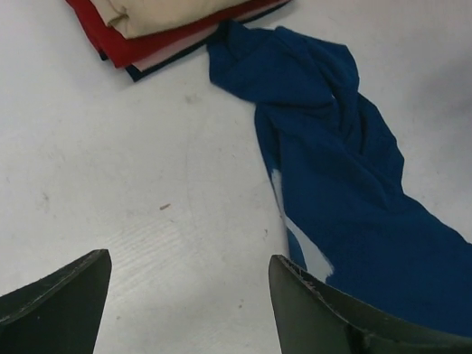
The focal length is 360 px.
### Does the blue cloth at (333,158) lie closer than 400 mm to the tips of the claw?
Yes.

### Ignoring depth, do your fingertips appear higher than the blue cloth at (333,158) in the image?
No.

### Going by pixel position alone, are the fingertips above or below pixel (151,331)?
Above.

